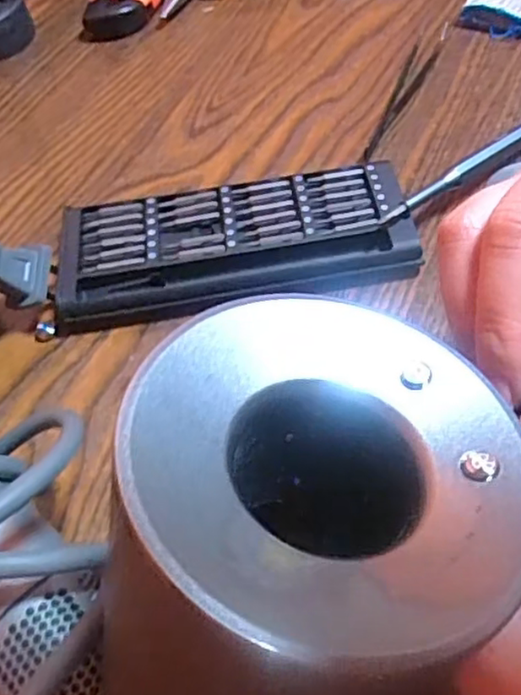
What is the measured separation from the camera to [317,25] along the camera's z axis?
1.341 feet

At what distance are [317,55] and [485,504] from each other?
13.53 inches

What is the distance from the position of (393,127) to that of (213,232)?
0.124 meters

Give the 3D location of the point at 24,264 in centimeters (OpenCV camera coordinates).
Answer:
(-9.5, -3.4, 27.7)

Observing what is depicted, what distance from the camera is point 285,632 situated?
9.4cm

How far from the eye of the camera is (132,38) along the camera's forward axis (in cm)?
41.9

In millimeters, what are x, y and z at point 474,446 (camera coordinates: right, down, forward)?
(42, 19, 128)

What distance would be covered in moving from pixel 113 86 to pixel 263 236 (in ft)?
0.556

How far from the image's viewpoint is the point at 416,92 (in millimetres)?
359

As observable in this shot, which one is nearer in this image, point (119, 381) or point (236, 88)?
point (119, 381)

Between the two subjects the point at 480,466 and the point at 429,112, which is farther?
the point at 429,112

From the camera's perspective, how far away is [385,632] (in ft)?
0.319

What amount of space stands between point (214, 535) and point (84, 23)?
0.404 meters

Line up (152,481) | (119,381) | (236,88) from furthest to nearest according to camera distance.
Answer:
(236,88)
(119,381)
(152,481)

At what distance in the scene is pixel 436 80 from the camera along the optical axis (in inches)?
14.30

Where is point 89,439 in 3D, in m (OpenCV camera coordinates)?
(-0.063, 0.034, 0.261)

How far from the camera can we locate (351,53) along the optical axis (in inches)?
15.38

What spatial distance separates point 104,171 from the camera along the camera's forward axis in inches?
13.80

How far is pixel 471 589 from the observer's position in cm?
10.4

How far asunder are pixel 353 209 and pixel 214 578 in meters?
0.227

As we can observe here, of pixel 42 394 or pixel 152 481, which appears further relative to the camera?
pixel 42 394

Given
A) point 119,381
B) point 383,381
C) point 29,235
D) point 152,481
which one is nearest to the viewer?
point 152,481
